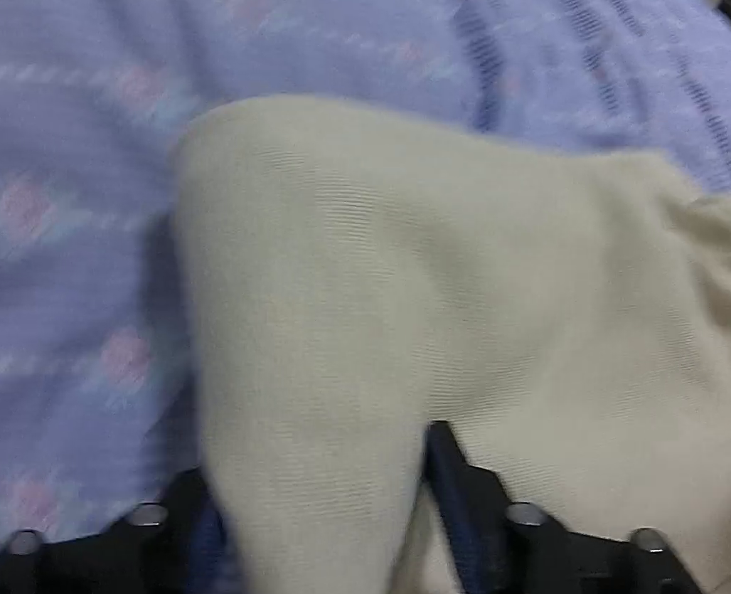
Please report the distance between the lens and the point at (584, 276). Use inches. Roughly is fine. About 6 inches.
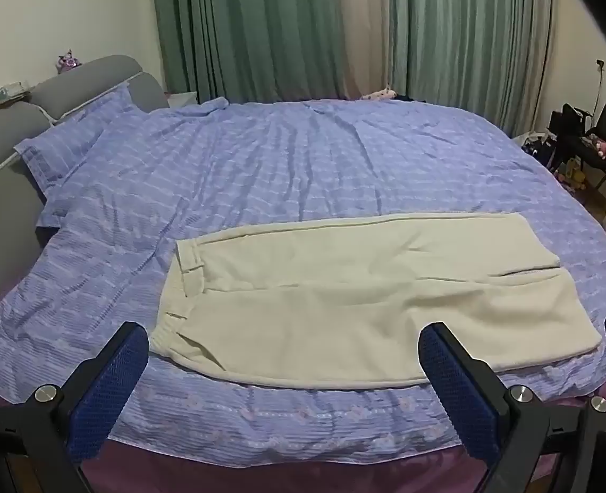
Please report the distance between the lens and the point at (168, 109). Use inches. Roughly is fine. About 46 inches.
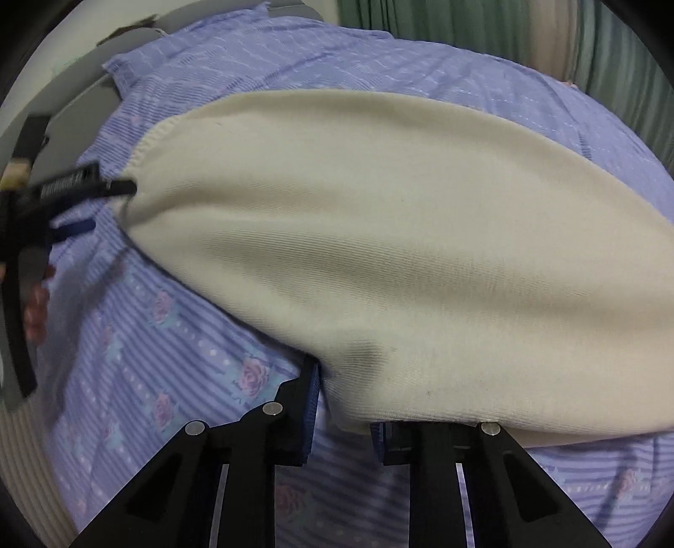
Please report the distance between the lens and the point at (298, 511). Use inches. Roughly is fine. About 3 inches.
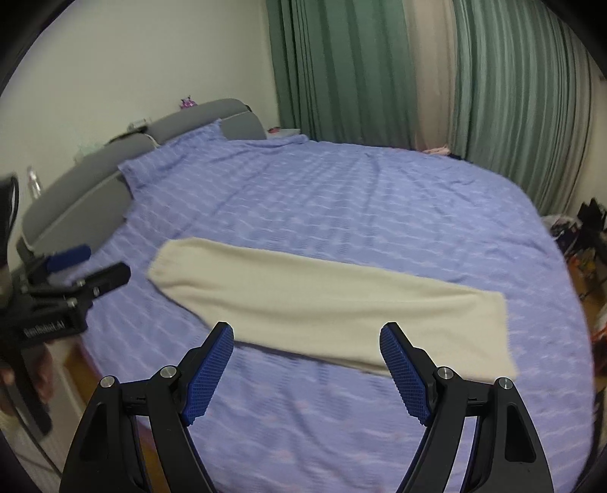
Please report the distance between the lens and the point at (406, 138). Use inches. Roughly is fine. About 71 inches.
